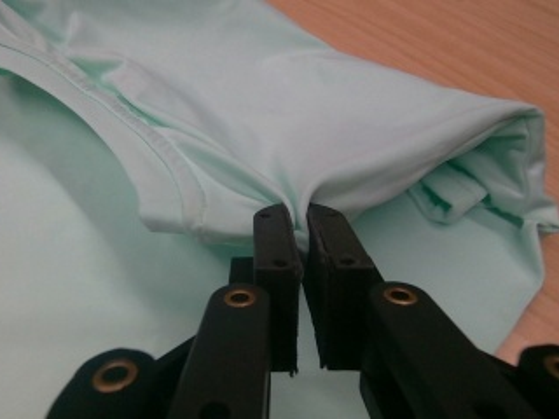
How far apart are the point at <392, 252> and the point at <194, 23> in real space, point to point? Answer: 0.158 meters
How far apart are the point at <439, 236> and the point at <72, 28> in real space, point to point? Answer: 0.204 meters
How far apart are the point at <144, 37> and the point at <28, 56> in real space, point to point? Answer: 0.059 meters
